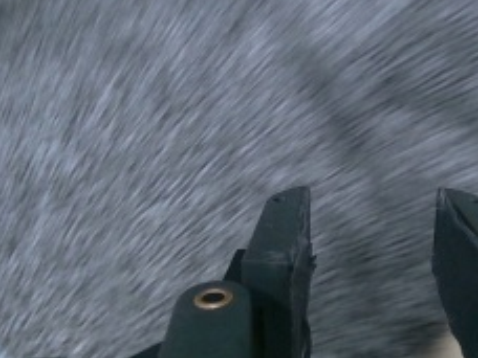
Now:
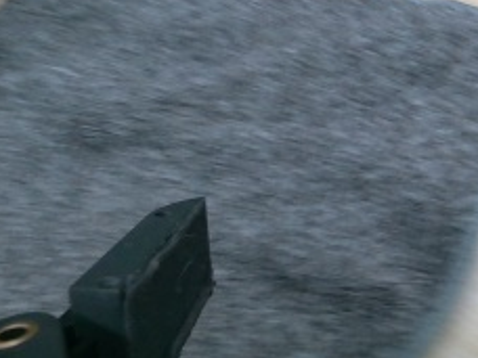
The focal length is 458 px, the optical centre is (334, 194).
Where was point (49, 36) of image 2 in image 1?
out of view
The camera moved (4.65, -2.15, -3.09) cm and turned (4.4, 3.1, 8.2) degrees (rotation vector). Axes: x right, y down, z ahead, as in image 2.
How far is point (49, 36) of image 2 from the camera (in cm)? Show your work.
Same point in image 1: out of view, so can't triangulate
Estimated depth ≈ 22.4 cm
